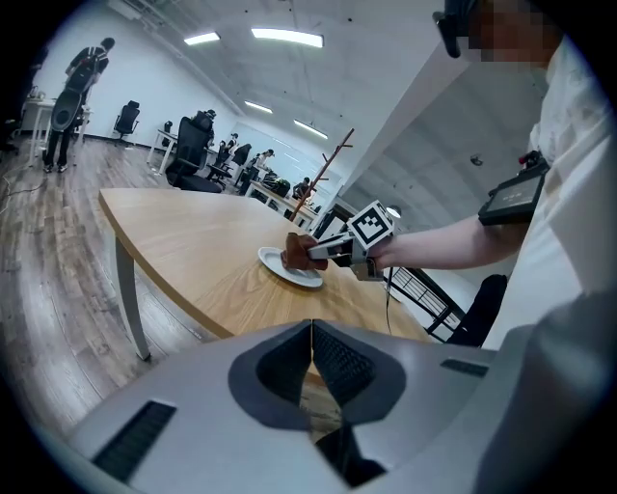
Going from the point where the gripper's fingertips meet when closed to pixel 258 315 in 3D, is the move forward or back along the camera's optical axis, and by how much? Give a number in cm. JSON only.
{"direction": "forward", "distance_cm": 8.4}

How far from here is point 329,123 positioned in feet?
12.55

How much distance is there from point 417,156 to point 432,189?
1.26 metres

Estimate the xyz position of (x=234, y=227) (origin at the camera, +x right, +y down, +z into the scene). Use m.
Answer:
(-0.213, -0.059, 0.386)

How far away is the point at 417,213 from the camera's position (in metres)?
5.11

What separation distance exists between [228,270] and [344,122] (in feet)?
16.86

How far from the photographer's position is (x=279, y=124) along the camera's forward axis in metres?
4.39

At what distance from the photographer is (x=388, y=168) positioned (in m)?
4.12

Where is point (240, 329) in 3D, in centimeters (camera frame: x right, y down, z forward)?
(-8.6, 10.1, 15.8)

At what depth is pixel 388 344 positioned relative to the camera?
6.7cm

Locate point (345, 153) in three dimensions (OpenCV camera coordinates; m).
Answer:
(1.243, -3.254, 4.445)

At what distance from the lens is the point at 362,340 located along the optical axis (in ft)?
0.23

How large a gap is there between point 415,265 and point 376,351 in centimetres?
26.6

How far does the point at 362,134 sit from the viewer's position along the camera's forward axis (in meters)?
3.52

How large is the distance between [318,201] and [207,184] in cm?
459.3

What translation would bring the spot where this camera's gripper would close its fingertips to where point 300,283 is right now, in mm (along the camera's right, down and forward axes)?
(-29, 26, 214)

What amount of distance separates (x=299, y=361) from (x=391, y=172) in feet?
18.44

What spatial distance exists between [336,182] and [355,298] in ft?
18.32

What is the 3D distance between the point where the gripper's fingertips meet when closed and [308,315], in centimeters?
16.7

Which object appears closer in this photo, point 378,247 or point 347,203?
point 378,247

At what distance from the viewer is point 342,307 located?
1.178ft

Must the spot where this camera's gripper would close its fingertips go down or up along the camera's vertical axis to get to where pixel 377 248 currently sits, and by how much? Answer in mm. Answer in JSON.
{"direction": "up", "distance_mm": 53}

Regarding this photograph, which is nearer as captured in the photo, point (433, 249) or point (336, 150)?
point (433, 249)

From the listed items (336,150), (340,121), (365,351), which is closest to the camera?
(365,351)

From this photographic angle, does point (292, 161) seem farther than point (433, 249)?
Yes

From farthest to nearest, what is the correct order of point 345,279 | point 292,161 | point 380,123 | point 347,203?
point 347,203 > point 292,161 > point 380,123 > point 345,279

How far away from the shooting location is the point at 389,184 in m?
4.79
